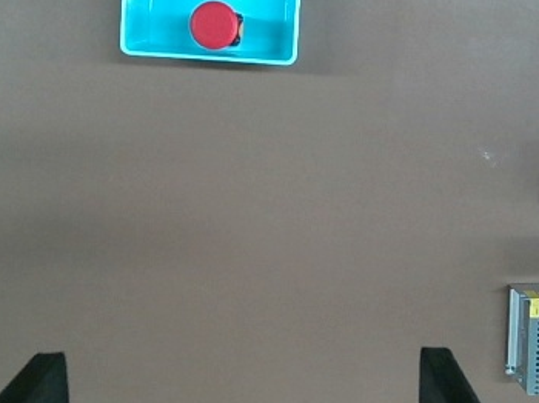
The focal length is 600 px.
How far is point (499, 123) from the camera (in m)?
0.576
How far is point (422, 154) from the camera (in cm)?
57.8
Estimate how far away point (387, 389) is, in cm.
60.9
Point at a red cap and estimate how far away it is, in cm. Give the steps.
Location: (213, 20)
Edge pixels: (214, 0), (214, 48)
Span in the image = 48 − 0 = 48 px
Actual span ≈ 3.7 cm
Distance from the camera = focal length × actual span / span in the image = 600 × 3.7 / 48 = 46.2 cm
